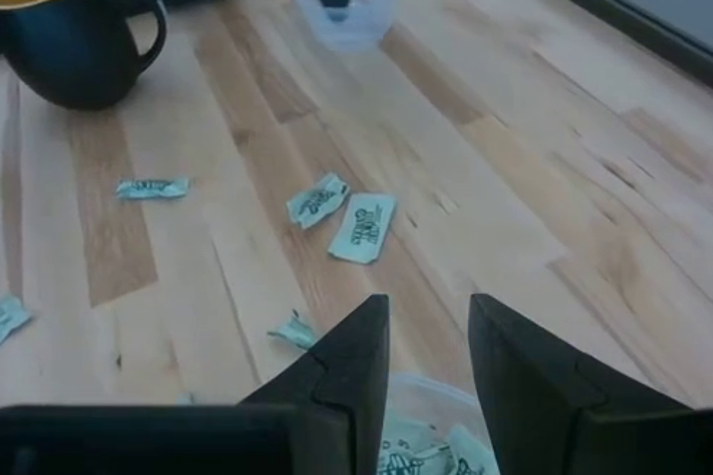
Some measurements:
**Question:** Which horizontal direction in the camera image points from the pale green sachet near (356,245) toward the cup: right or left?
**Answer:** Left

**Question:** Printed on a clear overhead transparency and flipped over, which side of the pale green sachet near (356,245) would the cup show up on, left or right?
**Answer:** Right

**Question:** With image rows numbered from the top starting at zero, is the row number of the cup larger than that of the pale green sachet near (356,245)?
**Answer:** No

